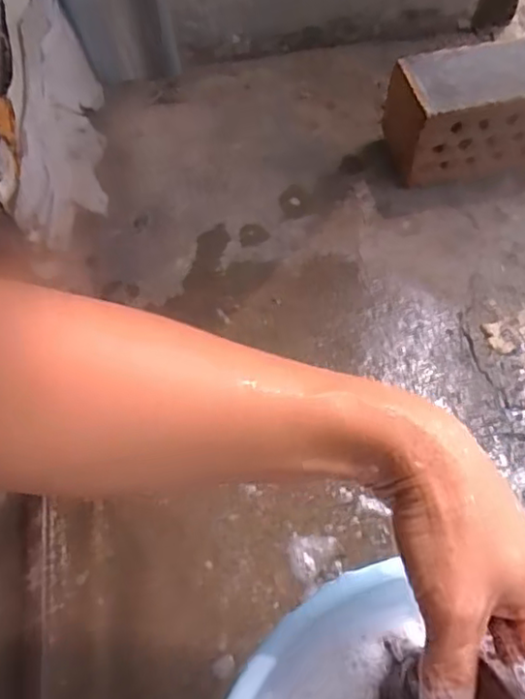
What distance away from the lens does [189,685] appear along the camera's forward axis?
45.8cm

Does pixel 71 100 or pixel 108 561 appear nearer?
pixel 108 561

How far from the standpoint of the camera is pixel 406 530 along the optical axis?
0.861 feet

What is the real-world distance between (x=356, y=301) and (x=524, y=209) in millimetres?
211

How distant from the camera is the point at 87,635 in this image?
0.48 meters

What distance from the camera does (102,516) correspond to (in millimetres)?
519

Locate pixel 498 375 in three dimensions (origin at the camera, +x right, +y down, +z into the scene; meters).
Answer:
(0.206, 0.021, 0.554)

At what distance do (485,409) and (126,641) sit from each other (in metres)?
0.33

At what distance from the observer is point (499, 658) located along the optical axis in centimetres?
25.6

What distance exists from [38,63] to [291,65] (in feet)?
0.99

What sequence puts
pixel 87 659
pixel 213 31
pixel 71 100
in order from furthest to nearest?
pixel 213 31 → pixel 71 100 → pixel 87 659

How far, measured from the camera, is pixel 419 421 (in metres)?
0.26

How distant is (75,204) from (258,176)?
0.20 metres

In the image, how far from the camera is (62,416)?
24.9 cm

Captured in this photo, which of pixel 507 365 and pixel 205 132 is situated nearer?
pixel 507 365

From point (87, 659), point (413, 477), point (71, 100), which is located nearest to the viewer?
point (413, 477)

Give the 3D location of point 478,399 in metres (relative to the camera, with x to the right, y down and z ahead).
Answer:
(0.184, 0.041, 0.541)

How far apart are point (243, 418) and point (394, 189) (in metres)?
0.46

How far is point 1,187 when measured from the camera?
46.9 centimetres

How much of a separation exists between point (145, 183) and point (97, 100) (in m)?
0.14

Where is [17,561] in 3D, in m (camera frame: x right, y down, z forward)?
(-0.188, 0.161, 0.510)

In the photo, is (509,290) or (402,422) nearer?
(402,422)

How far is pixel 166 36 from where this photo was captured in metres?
0.70
